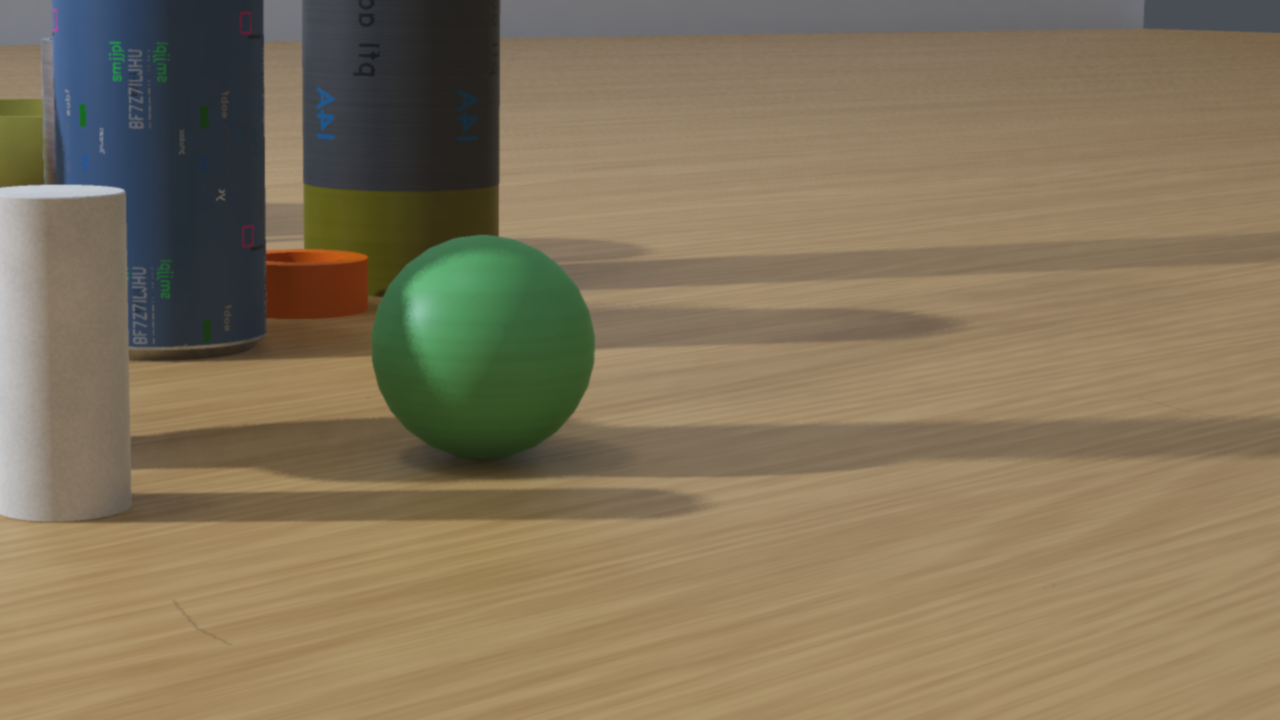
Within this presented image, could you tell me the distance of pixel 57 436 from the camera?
545 millimetres

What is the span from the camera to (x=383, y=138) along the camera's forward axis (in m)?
0.916

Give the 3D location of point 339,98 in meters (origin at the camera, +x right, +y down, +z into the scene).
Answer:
(-0.113, -0.098, 0.919)

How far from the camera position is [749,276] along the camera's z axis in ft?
3.290

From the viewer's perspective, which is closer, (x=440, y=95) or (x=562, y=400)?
(x=562, y=400)

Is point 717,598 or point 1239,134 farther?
point 1239,134

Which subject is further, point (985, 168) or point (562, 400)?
point (985, 168)

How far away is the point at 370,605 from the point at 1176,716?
0.158 meters

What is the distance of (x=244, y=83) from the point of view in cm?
77.1

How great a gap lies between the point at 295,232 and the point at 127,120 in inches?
15.21

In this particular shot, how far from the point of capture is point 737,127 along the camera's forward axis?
1935 millimetres

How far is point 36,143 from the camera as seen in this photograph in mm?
1062

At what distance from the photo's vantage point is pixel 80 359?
1.784ft

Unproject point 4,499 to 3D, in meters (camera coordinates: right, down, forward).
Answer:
(-0.143, 0.031, 0.551)

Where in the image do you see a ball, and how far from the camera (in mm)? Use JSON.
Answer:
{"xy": [483, 347], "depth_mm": 595}

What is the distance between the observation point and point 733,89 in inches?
99.81

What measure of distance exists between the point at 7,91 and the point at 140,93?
161.4 cm

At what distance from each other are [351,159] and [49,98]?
0.136 m
